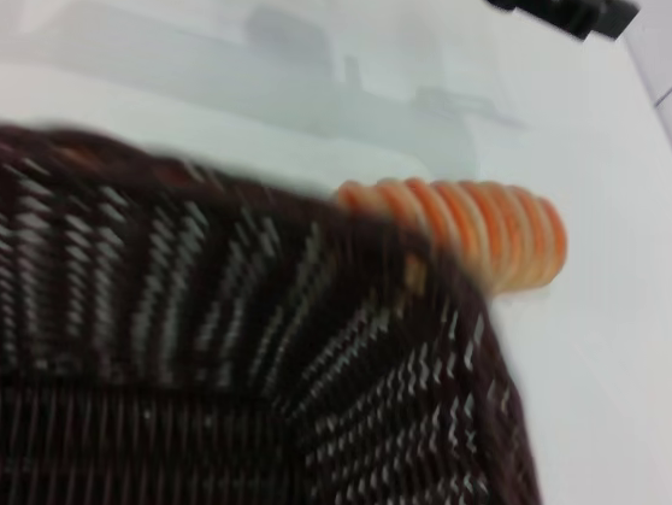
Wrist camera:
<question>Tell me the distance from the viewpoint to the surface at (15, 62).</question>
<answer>Roughly 39.0 cm from the viewpoint.</answer>
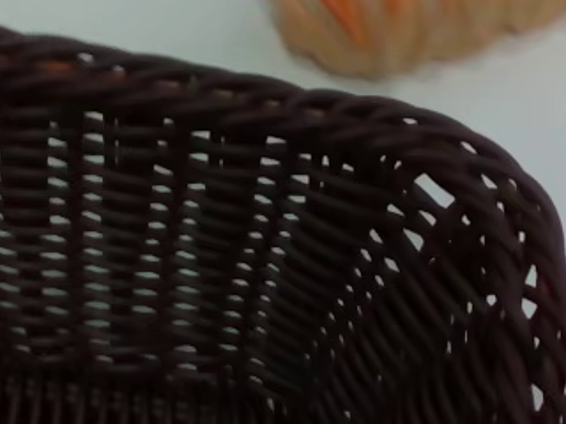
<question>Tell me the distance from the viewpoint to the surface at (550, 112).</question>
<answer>Roughly 42.0 cm from the viewpoint.</answer>
